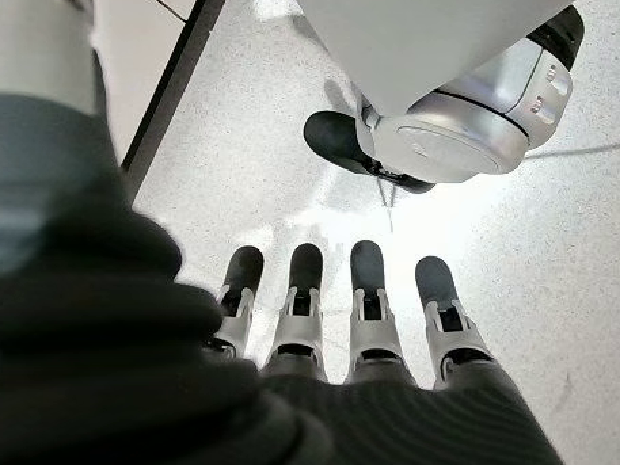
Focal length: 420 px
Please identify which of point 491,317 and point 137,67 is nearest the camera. It looks like point 137,67 is nearer.
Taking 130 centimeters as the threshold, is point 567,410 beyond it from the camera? No.
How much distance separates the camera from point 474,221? About 63.2 centimeters.
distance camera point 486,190 The camera is 62.3 centimeters from point 486,190.
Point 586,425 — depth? Estimated at 65.6 centimeters.
